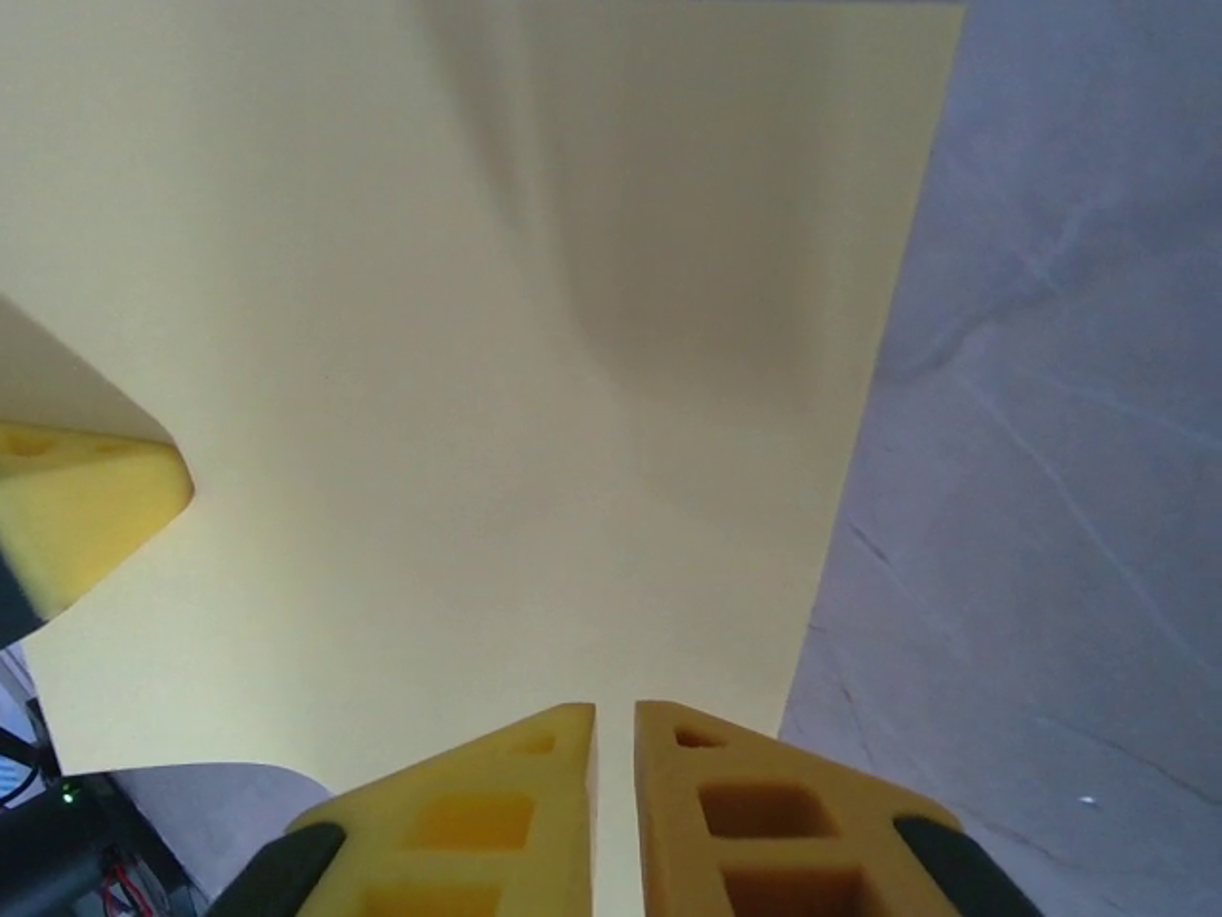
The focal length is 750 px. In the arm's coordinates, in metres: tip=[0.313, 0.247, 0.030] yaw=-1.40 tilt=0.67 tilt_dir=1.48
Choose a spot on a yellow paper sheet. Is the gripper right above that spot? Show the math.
Yellow paper sheet: at (493, 300)
Where the gripper would land: (695, 674)
Error right in the picture ~ -0.034 m
Error up in the picture ~ 0.051 m
Picture right, in the arm's axes = (cos(yaw), sin(yaw)) = (cos(-1.40), sin(-1.40)) = (0.170, -0.985)
Picture up, in the arm's axes = (-sin(yaw), cos(yaw)) = (0.985, 0.170)
Move = error right * picture right + error up * picture up = -0.034 * (0.170, -0.985) + 0.051 * (0.985, 0.170) = (0.044, 0.042) m
New position = tip + move = (0.313, 0.247) + (0.044, 0.042) = (0.357, 0.289) m
Distance to move = sqrt(0.044**2 + 0.042**2) = 0.061 m
Lined up (within 0.02 m)? 0.061 >= 0.02, so no
